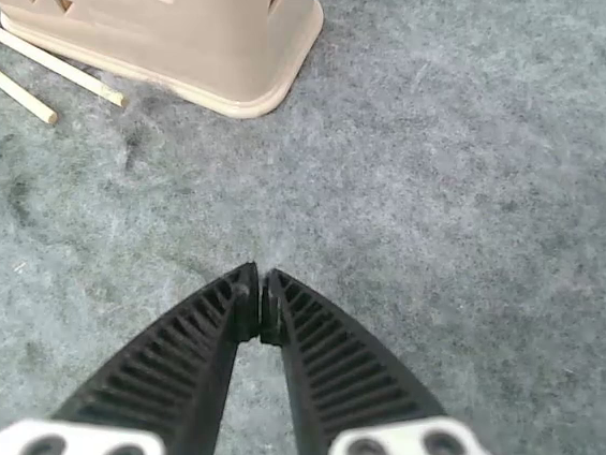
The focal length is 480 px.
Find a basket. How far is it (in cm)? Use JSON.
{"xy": [208, 20], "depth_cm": 15.9}
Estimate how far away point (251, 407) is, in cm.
15.6
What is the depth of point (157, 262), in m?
0.18
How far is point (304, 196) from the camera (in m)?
0.18
